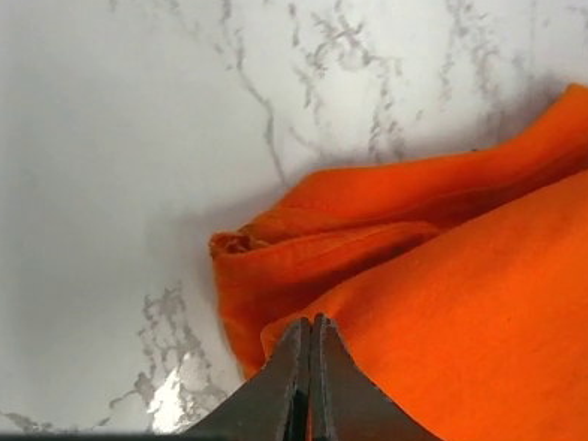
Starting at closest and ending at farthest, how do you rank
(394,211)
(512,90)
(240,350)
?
(240,350), (394,211), (512,90)

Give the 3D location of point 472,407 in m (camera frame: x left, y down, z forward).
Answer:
(-0.064, 0.068, 0.206)

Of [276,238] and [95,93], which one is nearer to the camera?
[95,93]

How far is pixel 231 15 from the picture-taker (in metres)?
0.174

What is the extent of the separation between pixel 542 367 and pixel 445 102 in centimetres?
10.8

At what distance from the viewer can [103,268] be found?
0.522 ft

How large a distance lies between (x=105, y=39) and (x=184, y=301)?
0.074 m

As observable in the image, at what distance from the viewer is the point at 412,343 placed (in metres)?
0.183

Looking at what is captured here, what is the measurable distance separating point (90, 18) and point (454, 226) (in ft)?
0.441

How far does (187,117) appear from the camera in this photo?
0.169 meters

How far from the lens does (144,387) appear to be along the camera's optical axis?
16.5cm

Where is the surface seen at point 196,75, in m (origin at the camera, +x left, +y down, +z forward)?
(0.027, -0.041, 0.170)

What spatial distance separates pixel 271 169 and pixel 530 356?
0.401 feet

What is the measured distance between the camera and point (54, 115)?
0.152 m

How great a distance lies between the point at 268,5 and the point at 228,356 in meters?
0.106

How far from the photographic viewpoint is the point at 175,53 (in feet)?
0.547

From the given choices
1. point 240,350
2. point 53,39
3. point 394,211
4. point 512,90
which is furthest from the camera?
point 512,90

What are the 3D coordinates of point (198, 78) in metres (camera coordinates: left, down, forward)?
(0.027, -0.040, 0.170)

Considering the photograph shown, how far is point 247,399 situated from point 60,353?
82 millimetres

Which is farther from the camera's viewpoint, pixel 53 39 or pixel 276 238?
pixel 276 238

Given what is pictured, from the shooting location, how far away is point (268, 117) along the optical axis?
0.181m

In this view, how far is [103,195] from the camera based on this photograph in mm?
158

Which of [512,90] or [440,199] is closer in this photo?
[440,199]
